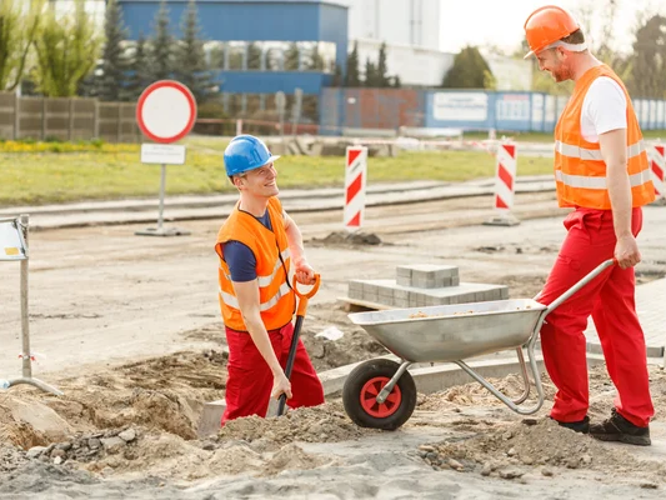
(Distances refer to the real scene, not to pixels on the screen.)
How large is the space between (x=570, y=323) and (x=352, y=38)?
7487 cm

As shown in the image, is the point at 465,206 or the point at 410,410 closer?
the point at 410,410

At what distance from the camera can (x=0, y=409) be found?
706 centimetres

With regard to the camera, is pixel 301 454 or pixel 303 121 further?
pixel 303 121

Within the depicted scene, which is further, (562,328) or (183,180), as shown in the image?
(183,180)

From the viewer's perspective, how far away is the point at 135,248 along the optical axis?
53.0ft

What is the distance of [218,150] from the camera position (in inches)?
1678

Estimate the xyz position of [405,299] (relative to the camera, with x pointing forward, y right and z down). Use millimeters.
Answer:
(10643, 602, 410)

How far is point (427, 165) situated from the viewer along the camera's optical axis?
119 feet

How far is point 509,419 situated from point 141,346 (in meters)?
3.57

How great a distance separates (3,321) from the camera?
411 inches

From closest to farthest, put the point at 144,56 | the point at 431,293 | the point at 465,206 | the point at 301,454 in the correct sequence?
1. the point at 301,454
2. the point at 431,293
3. the point at 465,206
4. the point at 144,56

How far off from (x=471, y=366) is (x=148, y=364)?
2224 millimetres

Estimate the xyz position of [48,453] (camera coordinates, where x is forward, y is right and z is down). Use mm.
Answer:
(5773, -1285, 916)

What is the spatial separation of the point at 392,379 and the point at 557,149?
140 centimetres

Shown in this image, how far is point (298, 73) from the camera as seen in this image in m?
70.5

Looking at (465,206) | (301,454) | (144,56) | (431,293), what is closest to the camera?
(301,454)

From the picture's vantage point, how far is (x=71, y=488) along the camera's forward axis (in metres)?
5.15

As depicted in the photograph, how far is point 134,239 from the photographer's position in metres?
17.2

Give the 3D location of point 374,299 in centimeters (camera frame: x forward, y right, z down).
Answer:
(1101, 35, 42)

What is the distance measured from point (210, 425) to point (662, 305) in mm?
5053

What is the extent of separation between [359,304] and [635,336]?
4.91 meters

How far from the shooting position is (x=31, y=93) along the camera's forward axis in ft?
208
